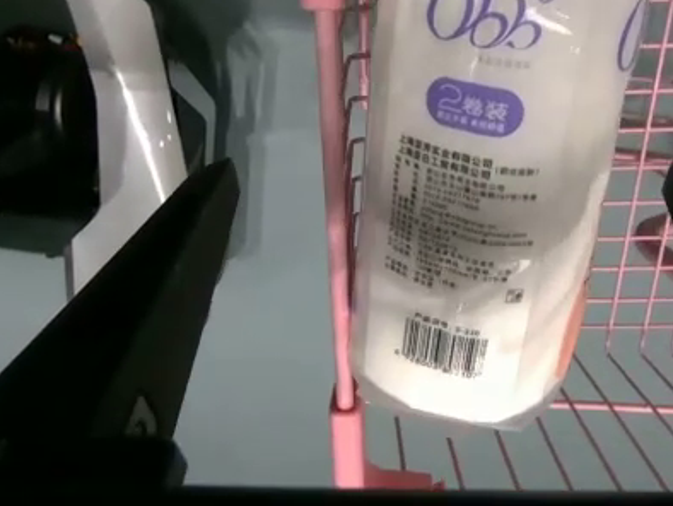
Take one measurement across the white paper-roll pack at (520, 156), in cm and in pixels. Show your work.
Actual size ≈ 6.8 cm
Endpoints: (367, 145), (610, 164)
Apparent size = sqrt((610 - 367)^2 + (164 - 145)^2) = 244 px
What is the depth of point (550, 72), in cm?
13.3
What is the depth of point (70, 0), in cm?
60.8
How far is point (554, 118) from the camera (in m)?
0.14
